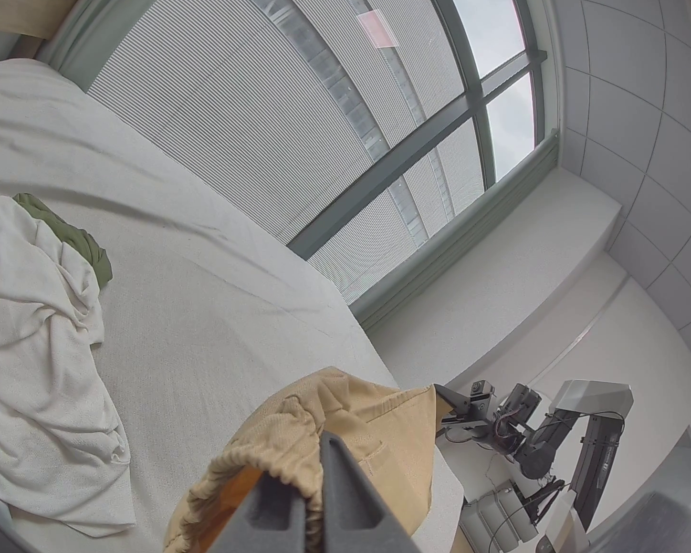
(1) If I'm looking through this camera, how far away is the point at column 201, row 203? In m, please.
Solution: 0.700
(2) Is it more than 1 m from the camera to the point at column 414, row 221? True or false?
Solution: true
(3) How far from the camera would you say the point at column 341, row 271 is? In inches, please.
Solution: 70.2
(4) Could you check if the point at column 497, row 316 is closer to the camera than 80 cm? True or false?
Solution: false
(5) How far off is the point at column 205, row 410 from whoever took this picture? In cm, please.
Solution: 23.6
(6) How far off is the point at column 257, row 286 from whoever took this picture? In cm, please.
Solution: 61.1
